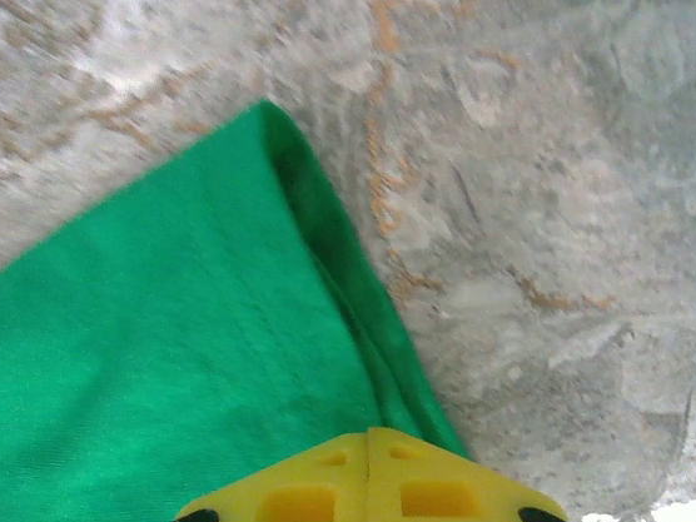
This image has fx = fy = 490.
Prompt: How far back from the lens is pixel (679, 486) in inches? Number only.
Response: 3.5

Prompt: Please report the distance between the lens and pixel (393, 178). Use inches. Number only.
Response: 3.9

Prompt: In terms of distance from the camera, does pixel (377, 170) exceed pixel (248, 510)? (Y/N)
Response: Y

